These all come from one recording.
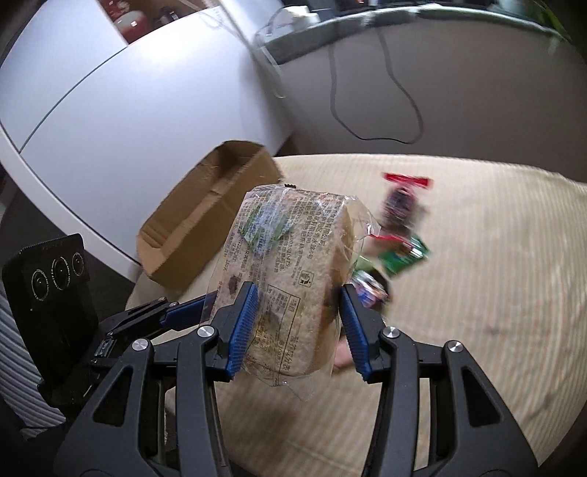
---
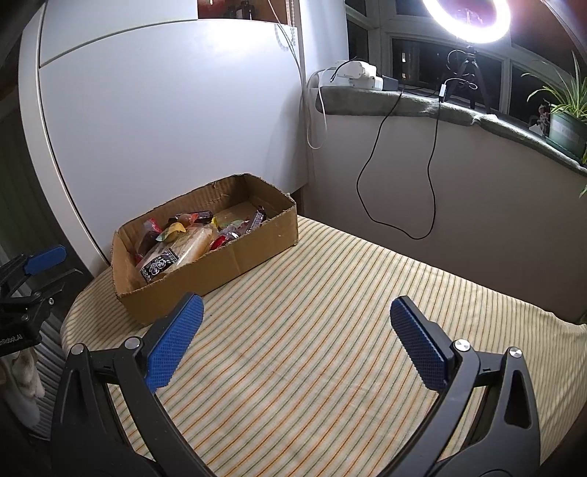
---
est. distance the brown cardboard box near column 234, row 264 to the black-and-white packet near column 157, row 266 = 3.7 inches.
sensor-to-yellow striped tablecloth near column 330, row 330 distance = 8.6 inches.
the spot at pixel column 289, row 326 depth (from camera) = 8.9 inches.
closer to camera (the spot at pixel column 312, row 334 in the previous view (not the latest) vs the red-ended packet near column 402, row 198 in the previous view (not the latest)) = The spot at pixel column 312, row 334 in the previous view (not the latest).
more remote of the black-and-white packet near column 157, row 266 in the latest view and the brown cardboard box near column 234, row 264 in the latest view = The brown cardboard box.
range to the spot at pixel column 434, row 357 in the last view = 2.4 inches.
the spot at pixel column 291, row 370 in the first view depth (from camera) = 4.0 inches.
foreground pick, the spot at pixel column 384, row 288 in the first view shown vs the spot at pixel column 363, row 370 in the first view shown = The spot at pixel column 363, row 370 in the first view shown.
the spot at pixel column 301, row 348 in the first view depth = 4.1 inches.
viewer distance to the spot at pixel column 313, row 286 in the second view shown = 10.4 inches.
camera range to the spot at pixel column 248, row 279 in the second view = 11.1 inches.
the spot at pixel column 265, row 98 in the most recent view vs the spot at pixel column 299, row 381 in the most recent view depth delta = 12.0 inches.
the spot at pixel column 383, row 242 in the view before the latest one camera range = 9.7 inches.
